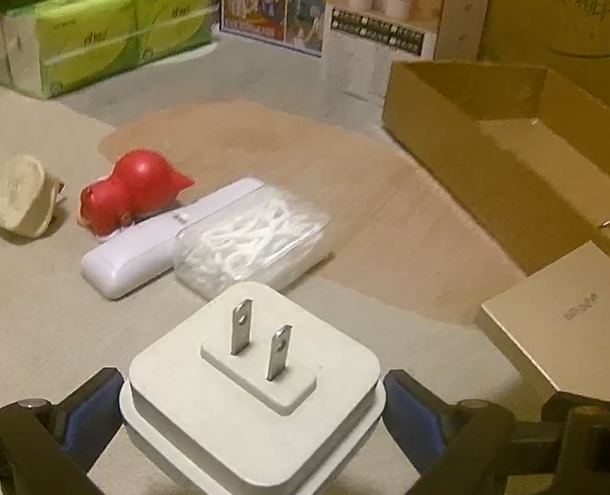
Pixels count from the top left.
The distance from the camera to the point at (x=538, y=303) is 18.8 centimeters.
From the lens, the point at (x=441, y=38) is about 45.7 centimeters away.
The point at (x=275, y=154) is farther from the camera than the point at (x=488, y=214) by 6.4 centimeters.
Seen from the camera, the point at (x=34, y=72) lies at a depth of 45.9 centimeters.
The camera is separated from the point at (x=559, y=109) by 50.7 centimeters.
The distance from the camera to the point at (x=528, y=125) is 52.5 centimeters.
